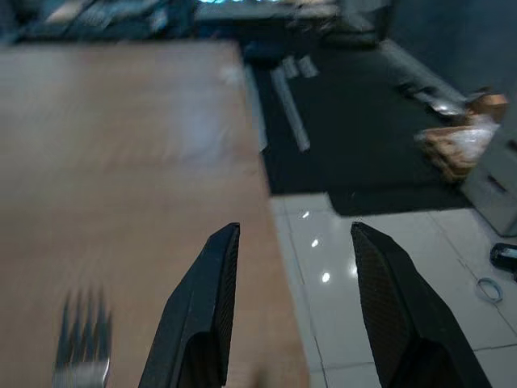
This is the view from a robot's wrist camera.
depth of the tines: 15cm
